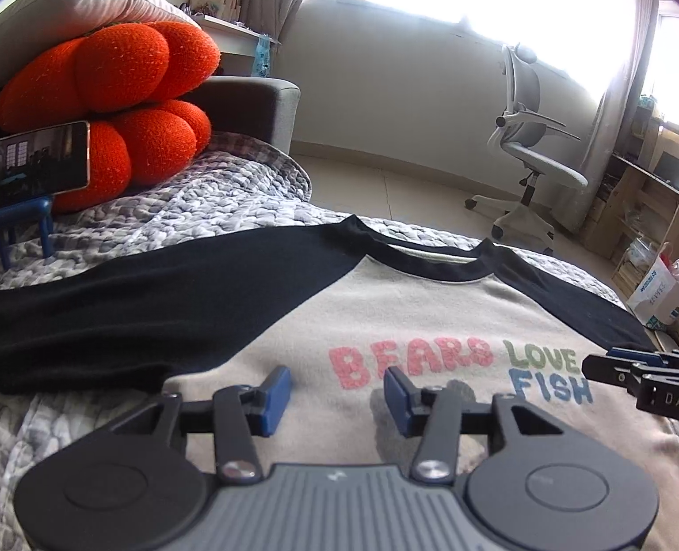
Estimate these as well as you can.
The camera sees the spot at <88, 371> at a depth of 13 centimetres.
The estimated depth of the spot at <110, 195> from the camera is 32 centimetres.
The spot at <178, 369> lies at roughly 14 centimetres from the camera.
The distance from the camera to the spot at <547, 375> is 20 centimetres.
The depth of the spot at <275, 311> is 20 centimetres.
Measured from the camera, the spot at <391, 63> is 174 centimetres away.
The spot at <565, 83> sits 156 centimetres from the camera.
